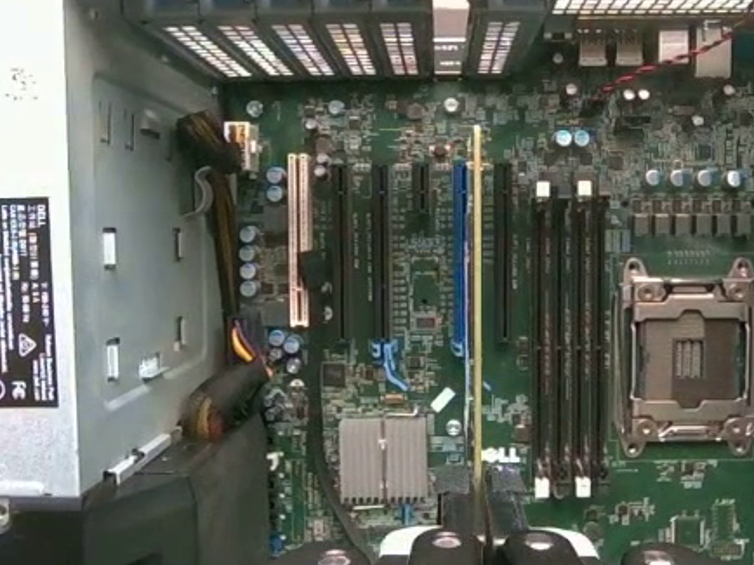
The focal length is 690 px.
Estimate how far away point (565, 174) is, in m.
0.348
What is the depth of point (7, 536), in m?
0.209
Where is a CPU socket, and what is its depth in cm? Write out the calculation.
Pixel: (688, 331)
Edges: (688, 279), (688, 442)
Size in pixels = 442 - 279 = 163 px
Real size ≈ 8.4 cm
Distance = focal length · real size / size in pixels = 690 · 8.4 / 163 = 35.6 cm
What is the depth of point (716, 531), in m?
0.357
